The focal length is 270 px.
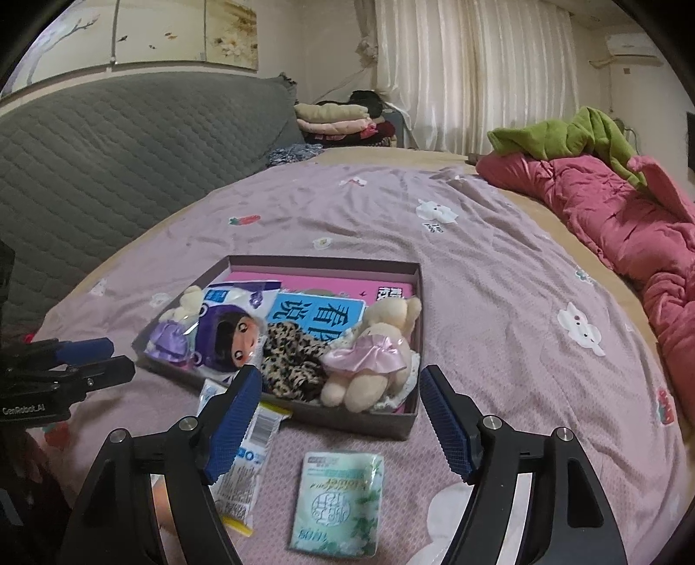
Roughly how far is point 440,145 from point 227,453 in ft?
9.544

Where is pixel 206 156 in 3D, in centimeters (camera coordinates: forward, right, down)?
(85.3, -53.5, -55.6)

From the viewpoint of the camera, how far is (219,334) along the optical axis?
0.705ft

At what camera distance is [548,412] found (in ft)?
0.588

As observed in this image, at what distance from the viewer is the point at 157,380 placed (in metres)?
0.223

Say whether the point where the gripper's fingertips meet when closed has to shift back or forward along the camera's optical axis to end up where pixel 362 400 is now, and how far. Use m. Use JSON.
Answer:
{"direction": "forward", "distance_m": 0.032}

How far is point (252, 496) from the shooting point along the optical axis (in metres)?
0.149

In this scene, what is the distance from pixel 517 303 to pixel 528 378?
0.123 meters

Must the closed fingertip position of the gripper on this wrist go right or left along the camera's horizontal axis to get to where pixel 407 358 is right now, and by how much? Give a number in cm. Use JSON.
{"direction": "right", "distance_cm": 4.6}

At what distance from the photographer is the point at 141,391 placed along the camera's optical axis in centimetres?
21.6

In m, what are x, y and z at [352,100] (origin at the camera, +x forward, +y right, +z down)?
(2.144, 0.091, -1.965)

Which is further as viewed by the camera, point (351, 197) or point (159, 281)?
point (351, 197)

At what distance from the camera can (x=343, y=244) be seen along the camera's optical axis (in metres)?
0.446

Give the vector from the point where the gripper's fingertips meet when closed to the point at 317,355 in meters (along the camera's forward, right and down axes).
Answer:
(0.081, -0.021, 0.010)

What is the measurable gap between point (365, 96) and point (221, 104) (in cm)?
185.2

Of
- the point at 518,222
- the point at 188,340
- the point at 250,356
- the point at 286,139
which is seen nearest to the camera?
the point at 250,356

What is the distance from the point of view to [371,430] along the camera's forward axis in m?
0.183

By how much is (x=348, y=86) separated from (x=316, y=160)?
1662 millimetres

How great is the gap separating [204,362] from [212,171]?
3.184 ft

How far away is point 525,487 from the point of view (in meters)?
0.127

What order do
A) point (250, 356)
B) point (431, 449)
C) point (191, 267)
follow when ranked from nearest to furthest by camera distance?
point (431, 449) → point (250, 356) → point (191, 267)

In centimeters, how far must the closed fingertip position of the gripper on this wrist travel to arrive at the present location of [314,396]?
8.0

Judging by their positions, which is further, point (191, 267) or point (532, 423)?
point (191, 267)

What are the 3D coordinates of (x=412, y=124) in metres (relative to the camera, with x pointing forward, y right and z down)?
(2.201, 0.686, -1.725)

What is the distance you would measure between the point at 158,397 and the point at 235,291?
0.466 feet

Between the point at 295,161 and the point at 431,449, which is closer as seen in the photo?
the point at 431,449

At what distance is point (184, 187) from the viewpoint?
0.771 m
